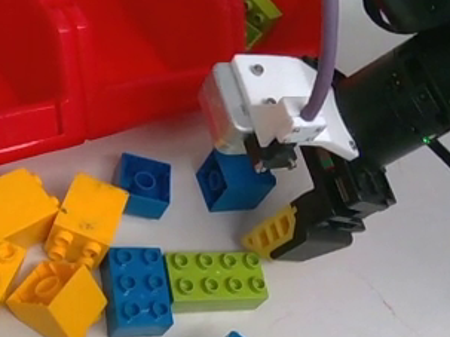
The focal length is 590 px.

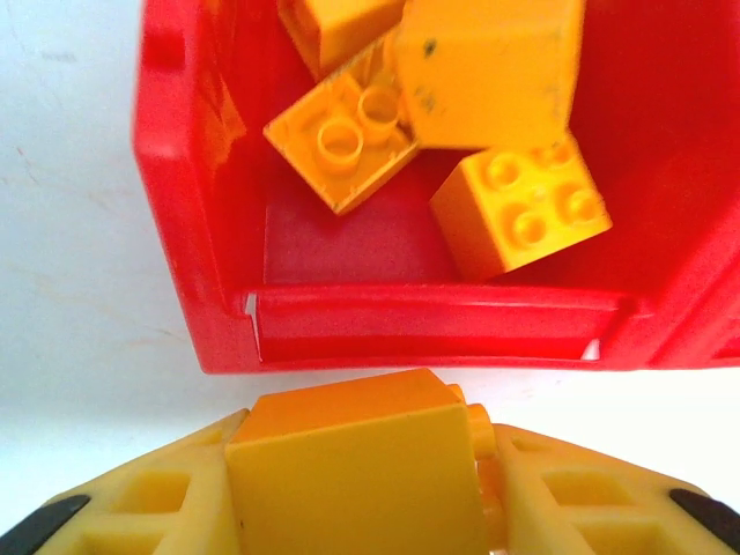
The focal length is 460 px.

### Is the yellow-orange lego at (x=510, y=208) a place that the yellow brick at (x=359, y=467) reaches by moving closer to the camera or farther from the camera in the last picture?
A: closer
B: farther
B

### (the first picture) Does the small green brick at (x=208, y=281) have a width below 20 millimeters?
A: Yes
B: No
B

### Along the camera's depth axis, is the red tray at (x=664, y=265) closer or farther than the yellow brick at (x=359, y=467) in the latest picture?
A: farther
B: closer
A

